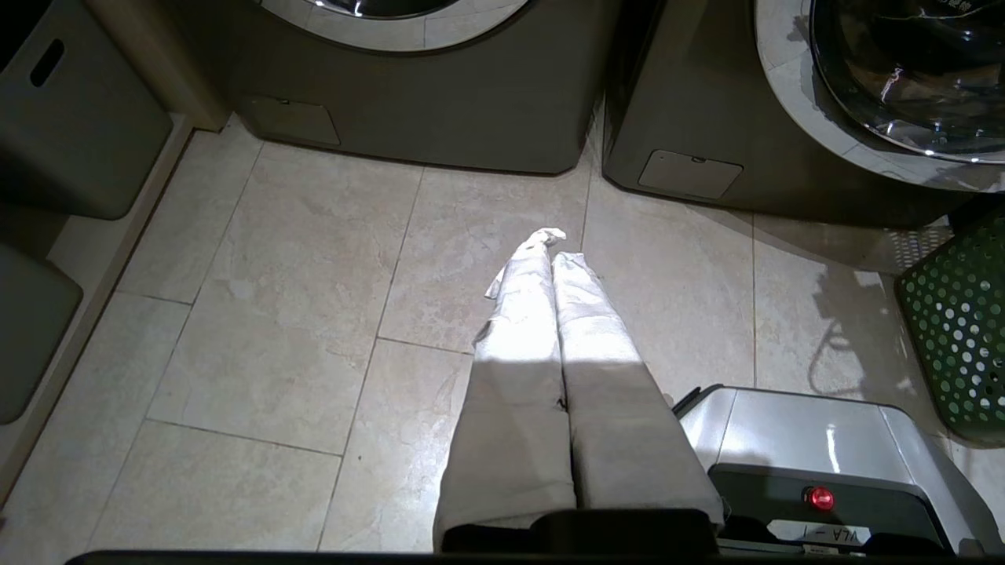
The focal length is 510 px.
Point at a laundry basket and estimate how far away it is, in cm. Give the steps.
Pixel: (951, 289)
Endpoints: (950, 239), (950, 430)
Size in pixels = 430 - 239 = 191 px
Actual size ~ 32.3 cm
Depth = focal length * actual size / size in pixels = 510 * 32.3 / 191 = 86.2 cm
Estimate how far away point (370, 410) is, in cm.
86.6
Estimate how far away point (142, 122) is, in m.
0.921
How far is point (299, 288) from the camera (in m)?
0.945
